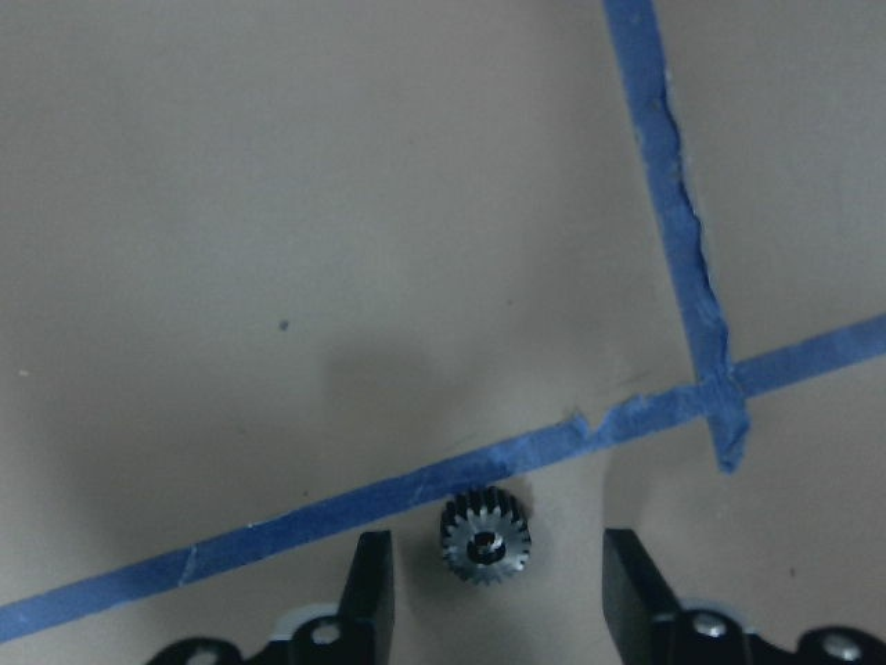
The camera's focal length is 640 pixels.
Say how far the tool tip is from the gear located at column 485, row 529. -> approximately 1.2 centimeters
